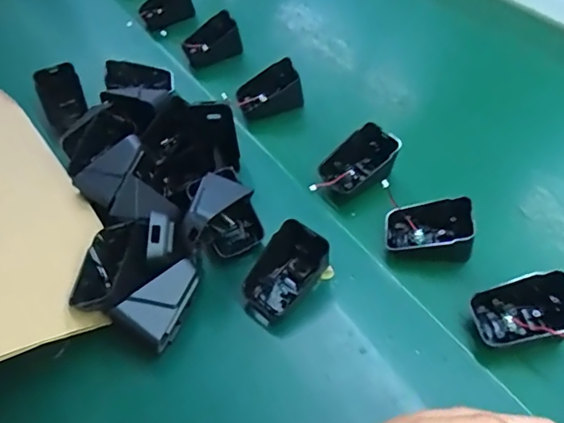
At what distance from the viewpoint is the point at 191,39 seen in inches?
23.95

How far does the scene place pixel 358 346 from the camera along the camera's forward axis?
369 millimetres

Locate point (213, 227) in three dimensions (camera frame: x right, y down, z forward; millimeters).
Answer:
(-55, 13, 419)

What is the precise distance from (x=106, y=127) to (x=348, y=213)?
9.39 inches

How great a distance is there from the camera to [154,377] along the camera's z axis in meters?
0.383

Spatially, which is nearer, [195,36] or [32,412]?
[32,412]

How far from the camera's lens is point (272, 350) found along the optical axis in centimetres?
38.0

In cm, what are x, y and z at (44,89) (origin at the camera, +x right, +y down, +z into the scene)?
(-25.4, -13.0, 55.2)

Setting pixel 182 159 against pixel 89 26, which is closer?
pixel 182 159

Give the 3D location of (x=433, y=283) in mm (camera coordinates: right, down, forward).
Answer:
(122, 58, 413)

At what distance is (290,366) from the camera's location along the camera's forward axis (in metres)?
0.370

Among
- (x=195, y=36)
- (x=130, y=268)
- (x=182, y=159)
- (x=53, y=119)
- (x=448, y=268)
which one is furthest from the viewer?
(x=195, y=36)

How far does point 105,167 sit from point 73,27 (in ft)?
3.580

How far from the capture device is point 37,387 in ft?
1.249

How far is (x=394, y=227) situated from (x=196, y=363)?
0.638ft

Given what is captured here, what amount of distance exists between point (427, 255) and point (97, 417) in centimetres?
28.1

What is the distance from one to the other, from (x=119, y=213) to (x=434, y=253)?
26.1cm

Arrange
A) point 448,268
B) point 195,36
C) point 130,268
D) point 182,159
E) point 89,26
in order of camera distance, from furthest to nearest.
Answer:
point 89,26 → point 195,36 → point 182,159 → point 448,268 → point 130,268

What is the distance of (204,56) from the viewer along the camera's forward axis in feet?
1.979

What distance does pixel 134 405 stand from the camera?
0.374 meters

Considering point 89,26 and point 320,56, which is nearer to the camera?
point 320,56

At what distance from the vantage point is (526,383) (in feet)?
1.185

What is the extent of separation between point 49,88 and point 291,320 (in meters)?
0.373
